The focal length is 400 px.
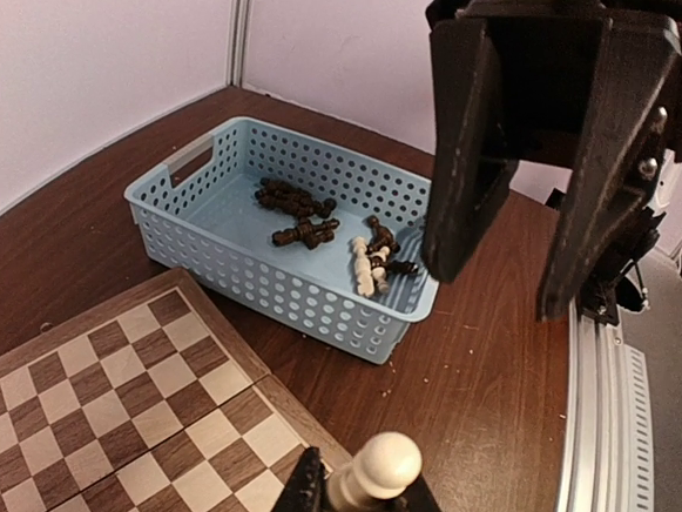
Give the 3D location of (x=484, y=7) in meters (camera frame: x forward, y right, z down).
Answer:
(0.107, 0.046, -0.082)

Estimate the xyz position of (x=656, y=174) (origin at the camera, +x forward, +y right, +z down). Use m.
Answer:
(0.096, 0.100, -0.026)

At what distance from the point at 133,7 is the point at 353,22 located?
0.39 metres

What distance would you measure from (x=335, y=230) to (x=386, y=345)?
0.18m

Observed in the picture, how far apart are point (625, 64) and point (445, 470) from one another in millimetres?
306

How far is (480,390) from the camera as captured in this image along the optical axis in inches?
13.60

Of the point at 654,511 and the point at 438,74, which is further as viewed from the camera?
the point at 654,511

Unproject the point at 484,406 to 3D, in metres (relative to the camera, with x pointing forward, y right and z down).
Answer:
(0.332, 0.132, 0.140)

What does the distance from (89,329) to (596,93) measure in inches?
14.30

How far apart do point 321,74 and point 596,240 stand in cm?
75.6

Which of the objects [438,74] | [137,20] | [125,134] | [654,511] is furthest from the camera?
[125,134]

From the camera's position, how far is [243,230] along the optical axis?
17.37 inches

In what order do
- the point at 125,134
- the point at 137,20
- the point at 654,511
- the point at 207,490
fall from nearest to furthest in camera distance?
the point at 207,490
the point at 654,511
the point at 137,20
the point at 125,134

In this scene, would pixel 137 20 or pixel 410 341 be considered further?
pixel 137 20

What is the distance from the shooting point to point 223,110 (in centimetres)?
66.4

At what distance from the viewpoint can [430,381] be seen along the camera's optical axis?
0.35 meters

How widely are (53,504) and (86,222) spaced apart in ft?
1.06

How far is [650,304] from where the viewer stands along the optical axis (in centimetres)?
48.5

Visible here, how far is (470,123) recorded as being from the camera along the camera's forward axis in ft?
0.33

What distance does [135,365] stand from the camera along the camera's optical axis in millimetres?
276

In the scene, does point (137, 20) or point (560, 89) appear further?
point (137, 20)

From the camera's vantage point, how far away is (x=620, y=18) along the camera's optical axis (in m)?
0.08

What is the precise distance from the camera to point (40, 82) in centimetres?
39.6
